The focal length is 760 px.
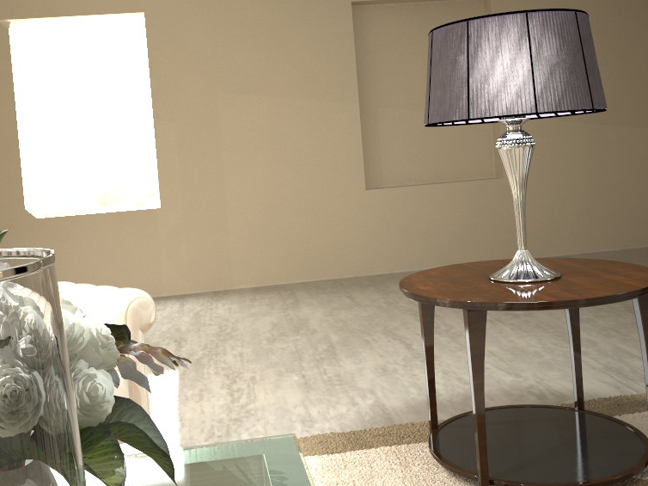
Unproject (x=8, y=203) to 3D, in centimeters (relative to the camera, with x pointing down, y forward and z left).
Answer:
(-26, 501, 211)

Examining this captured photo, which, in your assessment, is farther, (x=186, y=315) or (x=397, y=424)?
(x=186, y=315)

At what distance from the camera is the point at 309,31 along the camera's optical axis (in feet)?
17.2

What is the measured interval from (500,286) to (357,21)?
3846 mm

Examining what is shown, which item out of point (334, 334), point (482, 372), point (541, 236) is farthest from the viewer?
point (541, 236)

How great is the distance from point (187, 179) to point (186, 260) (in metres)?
0.56

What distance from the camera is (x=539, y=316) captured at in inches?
151

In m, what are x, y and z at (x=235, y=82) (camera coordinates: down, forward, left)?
(-1.11, 5.18, 0.61)

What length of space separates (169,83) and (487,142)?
237 cm

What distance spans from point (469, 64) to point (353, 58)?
3547 mm

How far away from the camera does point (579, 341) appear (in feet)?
7.66

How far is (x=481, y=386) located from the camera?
6.16 ft

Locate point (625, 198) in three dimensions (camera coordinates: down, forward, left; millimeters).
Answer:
(-338, 5758, -2249)

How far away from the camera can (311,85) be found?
527 centimetres

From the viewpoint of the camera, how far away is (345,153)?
5363mm

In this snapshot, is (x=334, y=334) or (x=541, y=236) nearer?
(x=334, y=334)

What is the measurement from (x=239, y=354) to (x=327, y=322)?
67cm

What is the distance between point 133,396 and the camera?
209 centimetres

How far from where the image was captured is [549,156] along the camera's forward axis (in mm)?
5624

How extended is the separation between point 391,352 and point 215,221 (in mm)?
2236

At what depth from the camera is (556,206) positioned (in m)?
5.67

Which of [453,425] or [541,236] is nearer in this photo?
[453,425]

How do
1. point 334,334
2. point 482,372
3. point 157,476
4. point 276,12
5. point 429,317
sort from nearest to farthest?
point 482,372, point 429,317, point 334,334, point 276,12, point 157,476
